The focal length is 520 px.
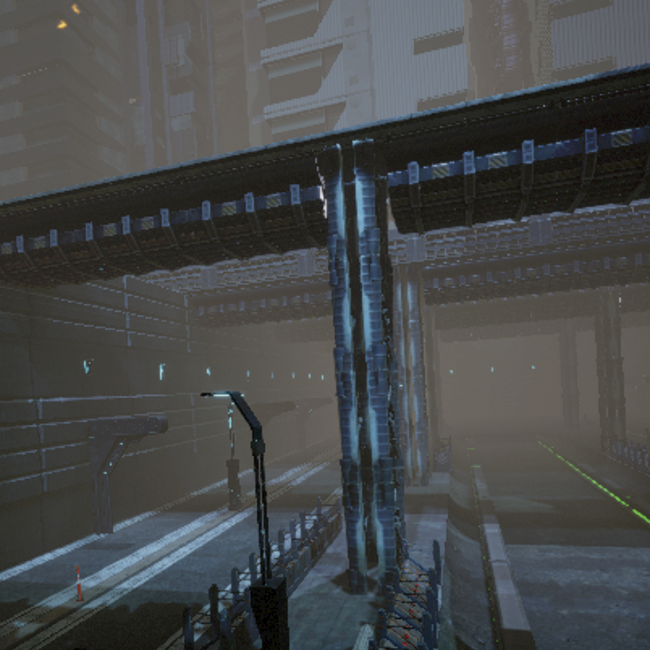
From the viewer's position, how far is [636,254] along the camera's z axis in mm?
26304

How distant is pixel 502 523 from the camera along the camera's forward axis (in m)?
23.5

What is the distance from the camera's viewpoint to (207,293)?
31510 mm

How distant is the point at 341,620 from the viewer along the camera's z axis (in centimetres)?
1164

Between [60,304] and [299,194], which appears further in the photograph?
[60,304]

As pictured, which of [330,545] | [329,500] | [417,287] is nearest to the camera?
[330,545]

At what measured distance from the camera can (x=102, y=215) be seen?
16.2m

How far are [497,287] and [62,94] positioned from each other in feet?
134

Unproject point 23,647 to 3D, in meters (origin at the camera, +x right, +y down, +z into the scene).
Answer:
(-7.07, 7.55, 10.75)

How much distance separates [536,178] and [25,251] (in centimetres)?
1523

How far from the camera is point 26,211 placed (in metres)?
17.3

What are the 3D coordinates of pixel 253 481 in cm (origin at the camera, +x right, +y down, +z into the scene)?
(-474, 1028, 3232)

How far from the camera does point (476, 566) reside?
17497 mm

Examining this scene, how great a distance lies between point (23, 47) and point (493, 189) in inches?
1959

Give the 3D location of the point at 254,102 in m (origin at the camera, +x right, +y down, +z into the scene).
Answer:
(-8.41, -24.99, 64.00)

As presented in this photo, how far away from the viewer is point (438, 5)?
2235 inches

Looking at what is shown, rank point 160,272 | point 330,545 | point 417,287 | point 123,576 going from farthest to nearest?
point 160,272, point 417,287, point 330,545, point 123,576

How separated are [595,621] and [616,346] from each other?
30.6 metres

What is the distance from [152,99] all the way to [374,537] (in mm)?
52611

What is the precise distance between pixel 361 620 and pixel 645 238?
24.0 meters

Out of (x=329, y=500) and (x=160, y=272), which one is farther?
(x=160, y=272)

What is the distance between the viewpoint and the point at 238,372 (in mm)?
38191

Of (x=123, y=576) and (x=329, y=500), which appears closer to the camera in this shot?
(x=123, y=576)
